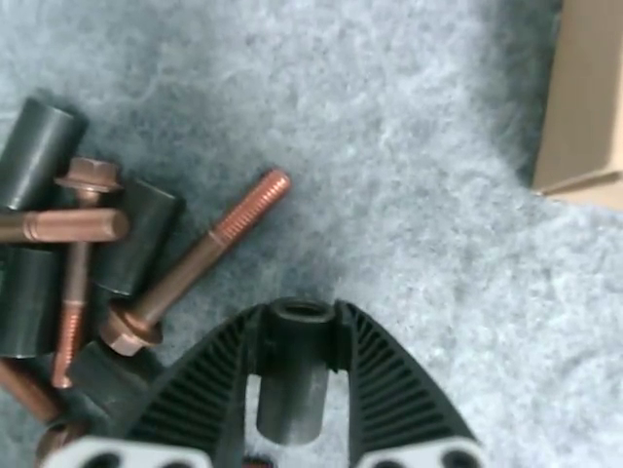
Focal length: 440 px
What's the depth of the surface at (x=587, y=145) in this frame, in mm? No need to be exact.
104
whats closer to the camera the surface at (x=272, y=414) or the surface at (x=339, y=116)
surface at (x=272, y=414)
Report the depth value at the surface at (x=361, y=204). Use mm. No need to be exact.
137
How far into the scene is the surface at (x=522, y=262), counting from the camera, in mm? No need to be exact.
134
